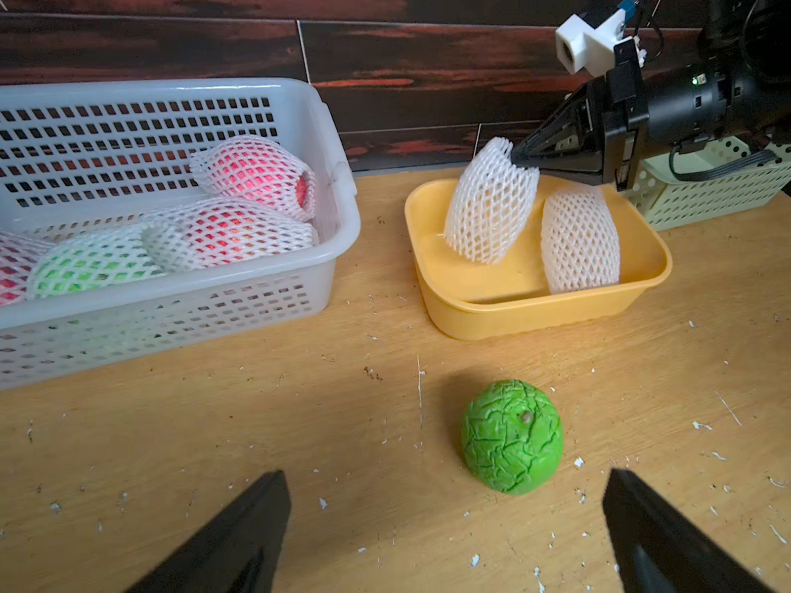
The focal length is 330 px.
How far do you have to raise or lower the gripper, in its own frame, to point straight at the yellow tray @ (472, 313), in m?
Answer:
down by 0.038
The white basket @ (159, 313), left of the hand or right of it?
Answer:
left
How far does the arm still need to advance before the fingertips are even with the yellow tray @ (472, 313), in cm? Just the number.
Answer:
16.6
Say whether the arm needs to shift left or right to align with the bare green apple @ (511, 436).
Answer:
right
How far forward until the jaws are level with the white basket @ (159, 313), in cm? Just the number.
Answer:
13.2
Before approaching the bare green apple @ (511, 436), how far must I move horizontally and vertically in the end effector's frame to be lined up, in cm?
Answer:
right by 4.4; down by 7.5
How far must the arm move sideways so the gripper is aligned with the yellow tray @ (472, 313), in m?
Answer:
right by 0.025
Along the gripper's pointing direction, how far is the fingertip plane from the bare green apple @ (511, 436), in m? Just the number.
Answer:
0.086
